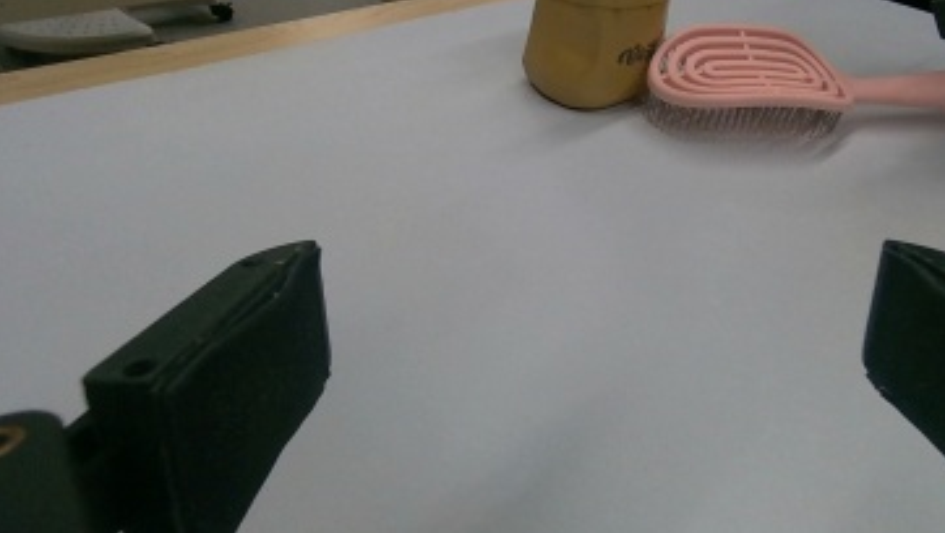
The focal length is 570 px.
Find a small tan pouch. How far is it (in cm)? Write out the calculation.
Position in the image: (599, 16)
Opposite edges: (532, 9), (660, 35)
Size in the image = √((660 - 532)² + (35 - 9)²) = 131 px
Actual size ≈ 7.4 cm
Depth = focal length × actual size / size in the image = 570 × 7.4 / 131 = 32.2 cm
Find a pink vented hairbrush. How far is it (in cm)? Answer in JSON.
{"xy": [742, 82], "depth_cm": 30.8}
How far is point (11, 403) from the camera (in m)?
0.17
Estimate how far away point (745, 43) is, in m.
0.33
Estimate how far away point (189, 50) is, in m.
0.40
